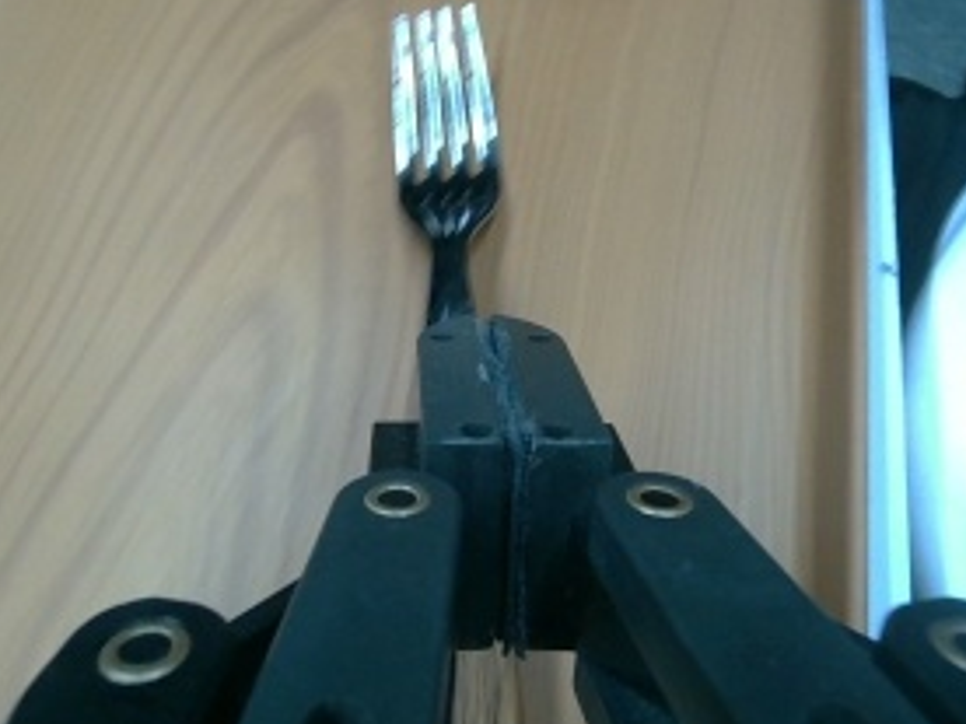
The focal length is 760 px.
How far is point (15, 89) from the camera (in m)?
0.221
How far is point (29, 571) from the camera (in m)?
0.154
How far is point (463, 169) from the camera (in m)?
0.174
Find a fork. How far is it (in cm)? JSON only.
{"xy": [446, 159], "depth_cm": 17.5}
